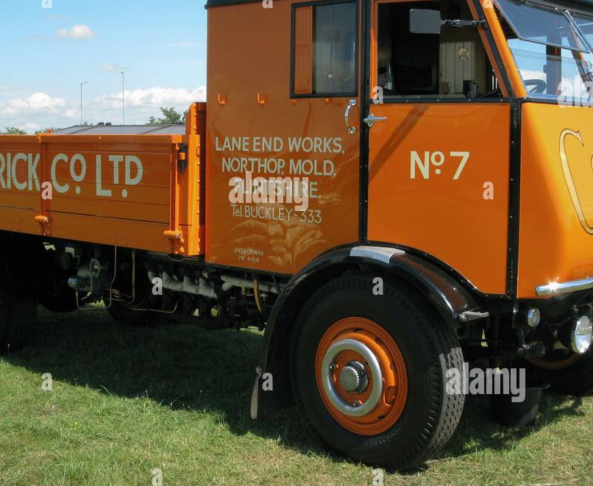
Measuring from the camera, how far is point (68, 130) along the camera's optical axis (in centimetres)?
807

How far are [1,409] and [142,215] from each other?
175 cm

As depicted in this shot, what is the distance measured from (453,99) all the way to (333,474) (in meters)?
2.28

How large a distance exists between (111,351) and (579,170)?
15.6ft

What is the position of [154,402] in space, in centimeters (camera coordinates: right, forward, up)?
(-107, 618, -120)

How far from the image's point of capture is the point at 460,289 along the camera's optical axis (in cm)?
466

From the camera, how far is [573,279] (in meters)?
4.63

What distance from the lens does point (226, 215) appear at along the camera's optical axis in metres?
5.75

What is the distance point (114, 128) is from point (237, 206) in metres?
2.50

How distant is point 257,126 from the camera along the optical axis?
556 centimetres

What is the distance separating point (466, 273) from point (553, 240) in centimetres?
52

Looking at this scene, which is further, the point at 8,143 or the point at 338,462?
the point at 8,143

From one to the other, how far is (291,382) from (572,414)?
215 centimetres

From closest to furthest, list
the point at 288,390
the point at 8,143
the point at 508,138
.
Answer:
the point at 508,138 → the point at 288,390 → the point at 8,143

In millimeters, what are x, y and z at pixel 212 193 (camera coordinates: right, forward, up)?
(-593, 5825, 356)

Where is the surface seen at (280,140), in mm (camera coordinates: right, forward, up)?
(-105, 5440, 682)

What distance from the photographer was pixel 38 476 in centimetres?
478

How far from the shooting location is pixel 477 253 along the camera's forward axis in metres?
4.64

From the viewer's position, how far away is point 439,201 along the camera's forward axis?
4.75 meters

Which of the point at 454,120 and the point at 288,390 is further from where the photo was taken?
the point at 288,390

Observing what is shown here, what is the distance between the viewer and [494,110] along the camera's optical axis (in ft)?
14.8

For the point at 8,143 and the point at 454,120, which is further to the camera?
the point at 8,143

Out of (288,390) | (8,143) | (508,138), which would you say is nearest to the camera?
(508,138)
